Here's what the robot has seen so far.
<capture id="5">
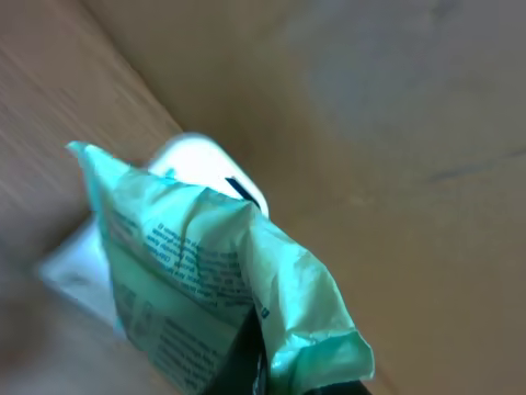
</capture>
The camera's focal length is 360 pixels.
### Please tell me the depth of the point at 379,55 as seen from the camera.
about 23.0 cm

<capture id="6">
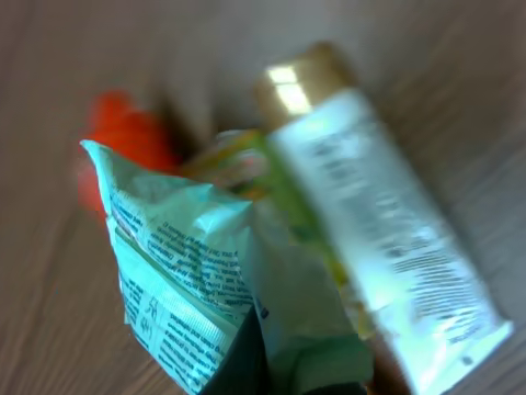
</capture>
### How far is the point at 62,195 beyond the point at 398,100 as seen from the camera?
about 8.6 cm

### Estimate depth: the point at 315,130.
about 16.3 cm

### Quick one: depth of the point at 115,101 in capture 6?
about 19.4 cm

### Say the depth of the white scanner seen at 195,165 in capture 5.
about 23.4 cm

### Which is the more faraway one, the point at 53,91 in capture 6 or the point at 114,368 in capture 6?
the point at 114,368 in capture 6

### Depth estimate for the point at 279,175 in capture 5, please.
about 34.3 cm

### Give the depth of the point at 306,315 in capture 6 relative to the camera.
about 7.4 cm

